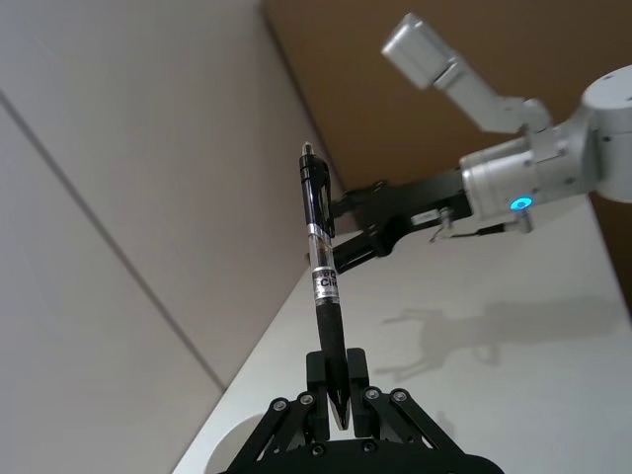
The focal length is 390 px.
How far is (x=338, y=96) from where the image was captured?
846 mm

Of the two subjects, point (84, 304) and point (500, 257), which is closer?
point (84, 304)

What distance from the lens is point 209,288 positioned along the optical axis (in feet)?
1.944

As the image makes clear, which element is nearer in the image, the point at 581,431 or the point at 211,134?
the point at 581,431

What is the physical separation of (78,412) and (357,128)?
720 millimetres

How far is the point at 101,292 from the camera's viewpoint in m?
0.463

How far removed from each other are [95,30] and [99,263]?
0.300 metres

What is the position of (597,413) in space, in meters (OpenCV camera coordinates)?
(0.259, 0.160, 0.352)

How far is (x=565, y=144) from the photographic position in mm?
298

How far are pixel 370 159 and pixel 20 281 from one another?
27.65 inches

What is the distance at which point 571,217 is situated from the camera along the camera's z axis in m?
0.622

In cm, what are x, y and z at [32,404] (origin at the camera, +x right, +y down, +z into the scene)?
(-29.0, 17.0, 39.4)

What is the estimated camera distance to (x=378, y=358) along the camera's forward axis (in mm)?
504

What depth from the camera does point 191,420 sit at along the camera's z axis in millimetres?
536

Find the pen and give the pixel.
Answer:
[321, 268]

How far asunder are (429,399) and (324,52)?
0.686 metres

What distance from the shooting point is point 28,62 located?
0.430 meters
